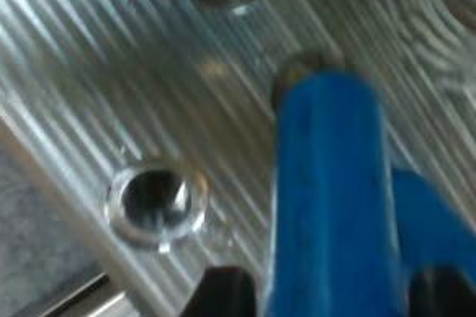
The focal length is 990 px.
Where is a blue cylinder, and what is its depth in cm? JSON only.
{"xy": [337, 299], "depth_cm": 10.0}
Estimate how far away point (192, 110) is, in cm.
18.6
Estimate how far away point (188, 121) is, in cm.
18.6
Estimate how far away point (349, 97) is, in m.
0.15
